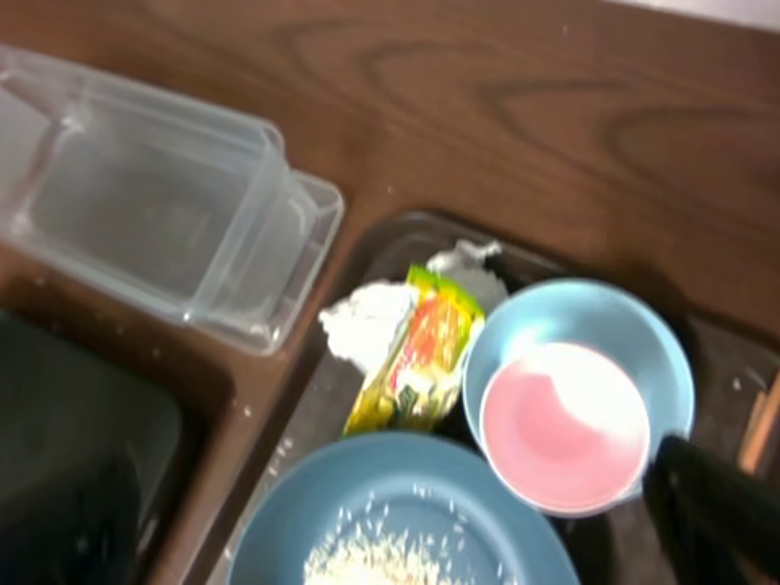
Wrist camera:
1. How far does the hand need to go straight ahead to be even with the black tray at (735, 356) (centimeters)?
Approximately 19.6 centimeters.
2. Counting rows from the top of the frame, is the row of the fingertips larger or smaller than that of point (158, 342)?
The row number is larger for the fingertips.
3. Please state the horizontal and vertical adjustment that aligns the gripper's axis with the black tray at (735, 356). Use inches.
The gripper should go 8.1 inches to the right and 3.7 inches down.
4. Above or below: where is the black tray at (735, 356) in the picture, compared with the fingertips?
The black tray at (735, 356) appears above the fingertips in the picture.
